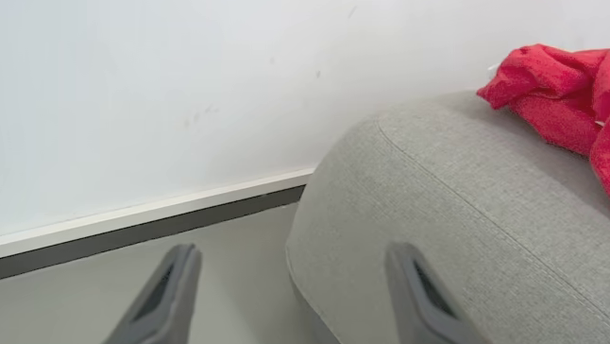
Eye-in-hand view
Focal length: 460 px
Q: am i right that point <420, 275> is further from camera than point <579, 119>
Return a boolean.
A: False
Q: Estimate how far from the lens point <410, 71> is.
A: 0.881 m, roughly.
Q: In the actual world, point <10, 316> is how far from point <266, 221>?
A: Straight line: 0.425 m.
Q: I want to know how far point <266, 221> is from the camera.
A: Roughly 0.829 m from the viewpoint.
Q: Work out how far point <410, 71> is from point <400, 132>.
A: I'd say 0.438 m.
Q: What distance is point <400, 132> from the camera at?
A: 0.479 m from the camera.
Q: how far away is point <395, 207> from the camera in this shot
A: Around 0.441 m.
